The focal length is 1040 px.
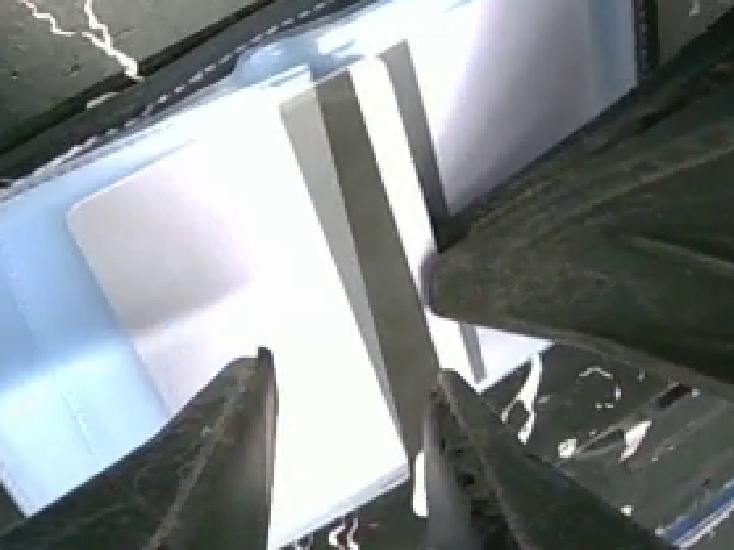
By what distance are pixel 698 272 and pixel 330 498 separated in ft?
0.30

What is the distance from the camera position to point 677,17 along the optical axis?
21.8 centimetres

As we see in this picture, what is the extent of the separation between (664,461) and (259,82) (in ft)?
0.68

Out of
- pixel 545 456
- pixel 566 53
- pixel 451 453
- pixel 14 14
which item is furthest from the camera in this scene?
pixel 545 456

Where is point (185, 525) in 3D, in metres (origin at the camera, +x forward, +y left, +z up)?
(0.086, 0.015, -0.021)

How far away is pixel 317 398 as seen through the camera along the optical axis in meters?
0.20

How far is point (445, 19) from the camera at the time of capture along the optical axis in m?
0.17

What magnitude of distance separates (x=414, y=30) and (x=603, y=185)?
39 millimetres

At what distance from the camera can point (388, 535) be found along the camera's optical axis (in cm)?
24.8

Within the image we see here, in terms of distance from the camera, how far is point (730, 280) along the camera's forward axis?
0.17 m

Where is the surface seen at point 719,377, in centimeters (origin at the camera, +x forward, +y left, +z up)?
(16.9, -5.7, -1.7)

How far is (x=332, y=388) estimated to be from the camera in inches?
7.74

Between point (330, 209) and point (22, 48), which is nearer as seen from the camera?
point (22, 48)

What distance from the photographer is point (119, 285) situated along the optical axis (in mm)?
162

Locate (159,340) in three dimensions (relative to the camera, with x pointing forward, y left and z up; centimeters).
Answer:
(17.1, 3.4, -1.1)

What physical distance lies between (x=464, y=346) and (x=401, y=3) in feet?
0.25

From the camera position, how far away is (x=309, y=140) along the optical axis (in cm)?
16.7

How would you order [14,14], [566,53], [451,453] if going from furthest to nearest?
[566,53] > [14,14] > [451,453]

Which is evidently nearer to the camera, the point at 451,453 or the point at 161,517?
the point at 161,517

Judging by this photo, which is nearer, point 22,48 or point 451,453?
point 451,453

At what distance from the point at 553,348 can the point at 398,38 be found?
0.359 feet

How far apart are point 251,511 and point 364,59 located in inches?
3.18

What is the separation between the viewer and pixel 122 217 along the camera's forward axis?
15.8 cm
